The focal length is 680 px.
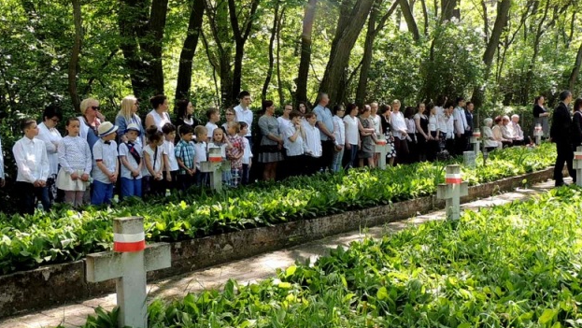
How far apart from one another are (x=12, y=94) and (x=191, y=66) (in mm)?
4887

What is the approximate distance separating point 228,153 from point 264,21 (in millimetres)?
11258

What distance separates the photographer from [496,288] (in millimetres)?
5363

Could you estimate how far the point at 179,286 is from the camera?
285 inches

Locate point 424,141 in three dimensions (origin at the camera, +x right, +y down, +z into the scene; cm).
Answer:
(356, -60, 1799)

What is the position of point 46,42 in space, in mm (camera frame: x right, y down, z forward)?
(-5590, -2771, 15644)

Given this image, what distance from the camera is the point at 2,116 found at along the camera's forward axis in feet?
46.4

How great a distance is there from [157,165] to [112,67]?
6084 mm

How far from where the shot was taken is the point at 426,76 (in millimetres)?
23664

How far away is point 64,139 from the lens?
9.64 meters

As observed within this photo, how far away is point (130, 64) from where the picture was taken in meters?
16.3

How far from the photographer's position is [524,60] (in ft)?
100

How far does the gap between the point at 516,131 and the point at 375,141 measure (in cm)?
905

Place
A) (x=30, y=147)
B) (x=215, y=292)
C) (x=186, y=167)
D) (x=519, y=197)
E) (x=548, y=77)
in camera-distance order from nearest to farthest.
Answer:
(x=215, y=292), (x=30, y=147), (x=186, y=167), (x=519, y=197), (x=548, y=77)

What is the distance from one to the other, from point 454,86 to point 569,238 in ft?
54.5

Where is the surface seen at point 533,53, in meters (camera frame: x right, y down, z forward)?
(11.12, -5.04, 30.91)

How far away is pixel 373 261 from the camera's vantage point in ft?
21.2

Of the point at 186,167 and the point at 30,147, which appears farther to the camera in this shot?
the point at 186,167

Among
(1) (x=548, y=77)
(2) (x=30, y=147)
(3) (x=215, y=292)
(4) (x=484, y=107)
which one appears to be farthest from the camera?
(1) (x=548, y=77)

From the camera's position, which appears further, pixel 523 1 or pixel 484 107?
pixel 523 1

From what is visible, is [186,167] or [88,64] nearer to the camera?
[186,167]

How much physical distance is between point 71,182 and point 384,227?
466 centimetres

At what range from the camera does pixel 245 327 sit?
4.65m
